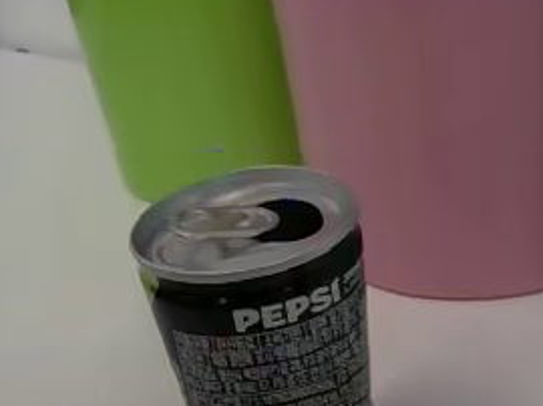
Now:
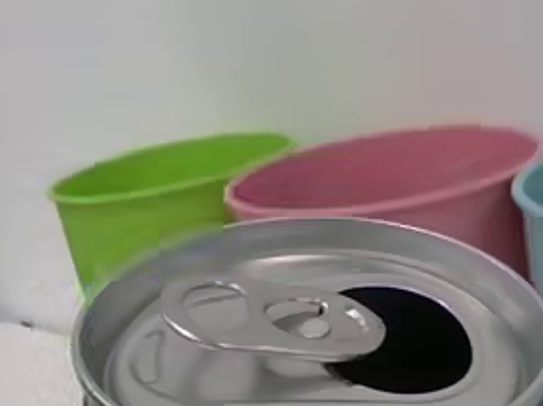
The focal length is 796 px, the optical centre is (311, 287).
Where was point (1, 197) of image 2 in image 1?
out of view
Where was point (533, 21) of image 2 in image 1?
out of view
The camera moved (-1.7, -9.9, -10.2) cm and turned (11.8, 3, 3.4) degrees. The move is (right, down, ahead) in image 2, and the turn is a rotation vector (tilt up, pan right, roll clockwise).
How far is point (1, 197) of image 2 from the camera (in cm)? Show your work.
Same point in image 1: out of view, so can't triangulate
Depth: about 83.4 cm
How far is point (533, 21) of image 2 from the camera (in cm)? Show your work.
Same point in image 1: out of view, so can't triangulate
Depth: about 42.5 cm
